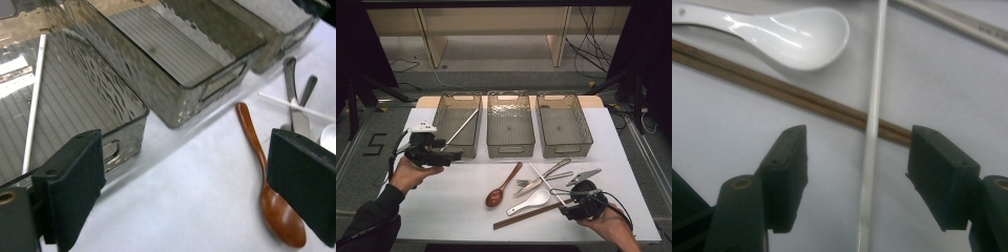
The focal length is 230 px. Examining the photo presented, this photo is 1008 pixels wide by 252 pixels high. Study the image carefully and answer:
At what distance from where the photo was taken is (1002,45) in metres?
0.15

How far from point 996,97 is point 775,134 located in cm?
14.2

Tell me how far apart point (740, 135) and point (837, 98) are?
67 mm

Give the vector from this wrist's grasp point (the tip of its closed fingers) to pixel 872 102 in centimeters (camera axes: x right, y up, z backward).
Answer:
(1.3, 2.2, -3.3)

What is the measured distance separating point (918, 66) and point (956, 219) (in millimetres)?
103

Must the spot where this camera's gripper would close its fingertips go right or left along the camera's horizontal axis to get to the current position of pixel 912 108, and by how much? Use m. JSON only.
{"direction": "right", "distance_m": 0.038}

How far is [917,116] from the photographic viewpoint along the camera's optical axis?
0.14 meters

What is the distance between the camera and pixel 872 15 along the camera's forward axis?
0.15 metres

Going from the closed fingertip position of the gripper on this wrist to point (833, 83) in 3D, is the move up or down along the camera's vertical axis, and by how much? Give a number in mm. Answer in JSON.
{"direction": "up", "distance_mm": 34}

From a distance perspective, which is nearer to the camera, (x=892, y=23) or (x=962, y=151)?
(x=962, y=151)

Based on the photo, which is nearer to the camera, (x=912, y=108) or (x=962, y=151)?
(x=962, y=151)

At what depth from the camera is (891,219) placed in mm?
135

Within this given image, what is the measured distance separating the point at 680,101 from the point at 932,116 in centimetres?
16.7

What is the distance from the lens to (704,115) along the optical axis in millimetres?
151

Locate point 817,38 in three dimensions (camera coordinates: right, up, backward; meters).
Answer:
(-0.014, 0.054, -0.139)

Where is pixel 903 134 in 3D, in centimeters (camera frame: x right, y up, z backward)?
(3.9, -0.5, -14.0)

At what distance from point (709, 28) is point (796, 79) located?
2.62 inches

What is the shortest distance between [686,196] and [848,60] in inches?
5.39

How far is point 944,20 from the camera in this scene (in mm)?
151

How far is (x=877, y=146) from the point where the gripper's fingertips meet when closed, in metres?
0.03

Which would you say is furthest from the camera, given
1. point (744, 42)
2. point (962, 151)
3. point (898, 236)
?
point (744, 42)

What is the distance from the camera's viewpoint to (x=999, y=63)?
0.478ft

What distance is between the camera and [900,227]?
0.442 feet

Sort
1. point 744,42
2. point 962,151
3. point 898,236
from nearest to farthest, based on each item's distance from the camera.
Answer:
point 962,151, point 898,236, point 744,42

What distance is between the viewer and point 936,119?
14.3 cm

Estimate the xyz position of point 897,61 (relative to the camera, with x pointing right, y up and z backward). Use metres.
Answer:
(0.037, 0.042, -0.150)

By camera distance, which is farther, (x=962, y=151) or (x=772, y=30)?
(x=772, y=30)
